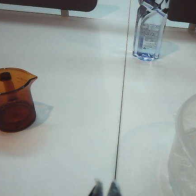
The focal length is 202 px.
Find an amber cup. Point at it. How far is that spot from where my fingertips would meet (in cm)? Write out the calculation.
Where the fingertips would meet: pixel (106, 185), depth: about 9.6 cm
Amber cup: pixel (8, 100), depth: about 22.7 cm
Ahead = object depth - fingertip depth = 22.7 - 9.6 = 13.1 cm
Right of the fingertips: about -12.2 cm
Down from the fingertips: about -4.4 cm
Straight-line distance = sqrt(ahead^2 + right^2 + down^2) = sqrt(13.1^2 + (-12.2)^2 + (-4.4)^2) = 18.4 cm
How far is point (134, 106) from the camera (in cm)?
32.1
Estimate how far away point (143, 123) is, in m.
0.292
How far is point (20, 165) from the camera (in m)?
0.223
